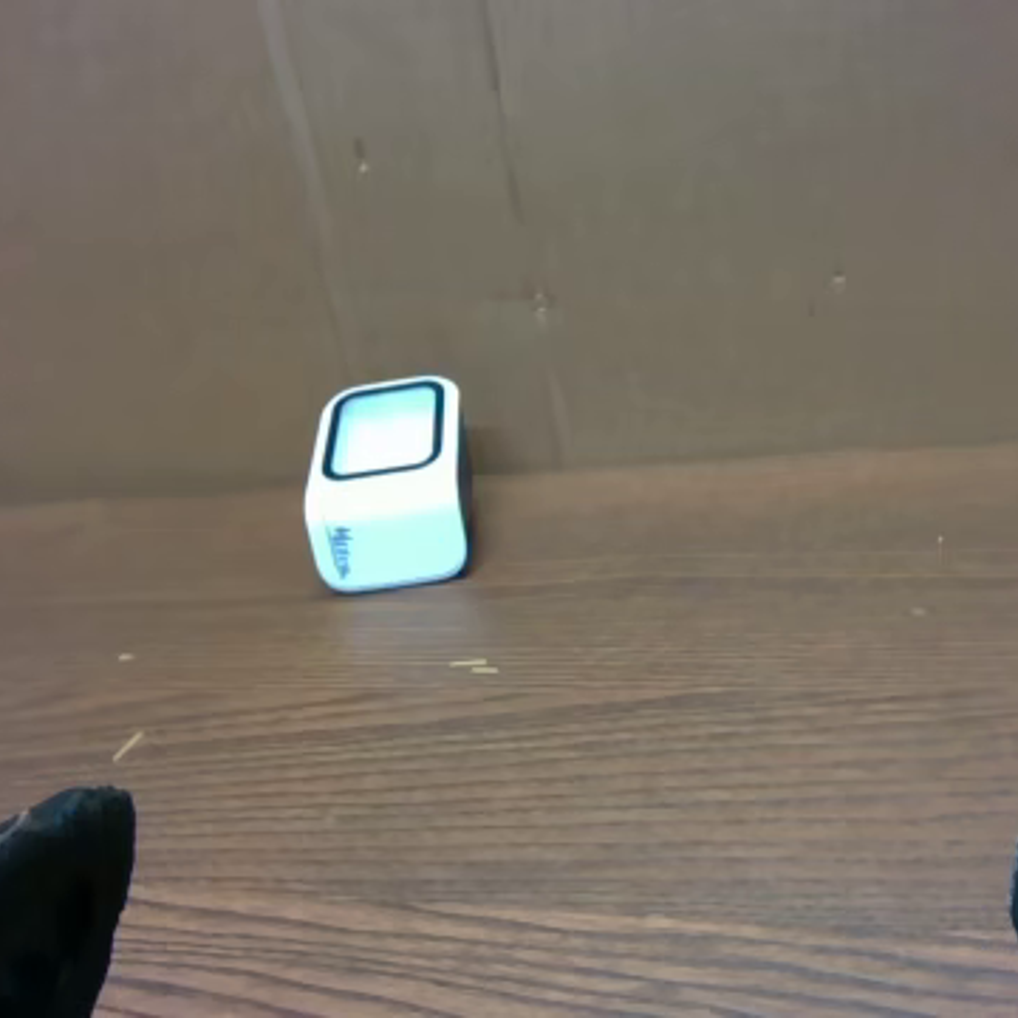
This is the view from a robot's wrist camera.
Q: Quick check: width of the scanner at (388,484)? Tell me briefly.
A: It's about 9.2 cm across.
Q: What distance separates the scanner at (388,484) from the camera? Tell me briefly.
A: Looks like 52.3 cm.
